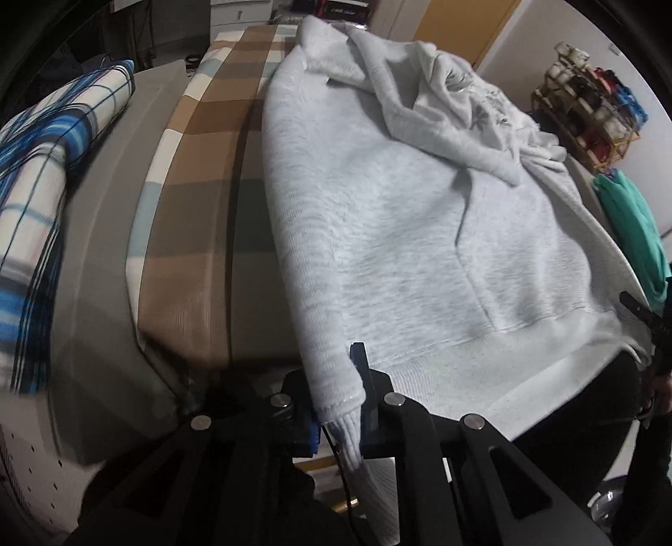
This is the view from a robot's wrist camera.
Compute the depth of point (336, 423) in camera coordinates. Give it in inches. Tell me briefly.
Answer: 2.8 inches.
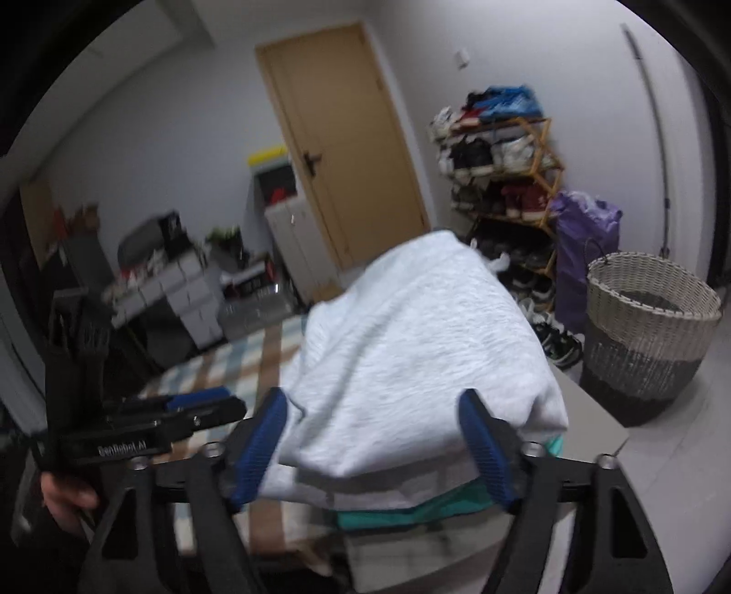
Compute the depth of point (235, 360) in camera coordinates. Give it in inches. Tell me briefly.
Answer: 27.8 inches.
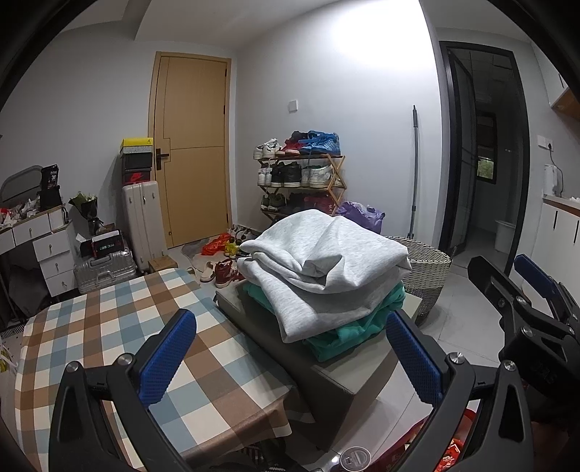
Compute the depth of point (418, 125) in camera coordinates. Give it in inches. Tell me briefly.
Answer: 40.3 inches.
